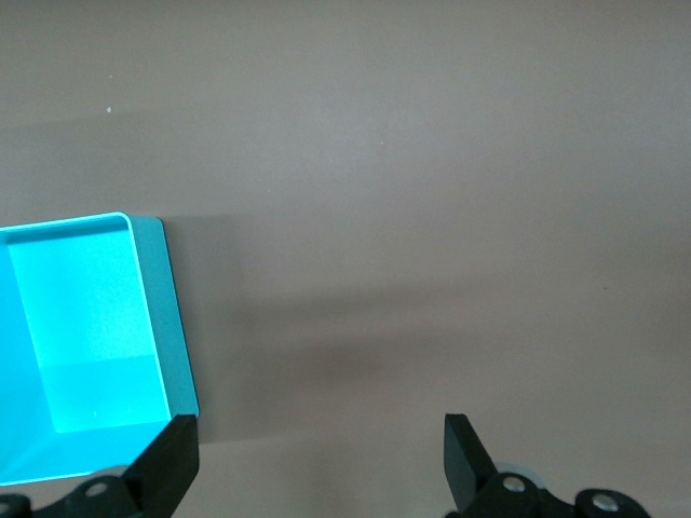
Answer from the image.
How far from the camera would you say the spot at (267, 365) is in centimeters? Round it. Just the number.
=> 61
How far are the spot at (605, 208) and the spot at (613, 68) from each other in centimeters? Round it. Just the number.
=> 18
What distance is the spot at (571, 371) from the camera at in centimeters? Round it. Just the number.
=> 61
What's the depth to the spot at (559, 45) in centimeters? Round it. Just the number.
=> 54
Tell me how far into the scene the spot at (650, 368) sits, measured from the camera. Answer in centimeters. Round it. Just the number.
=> 61
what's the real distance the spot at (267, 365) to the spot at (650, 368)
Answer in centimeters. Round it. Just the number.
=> 56
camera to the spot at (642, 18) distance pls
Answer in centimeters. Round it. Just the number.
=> 53
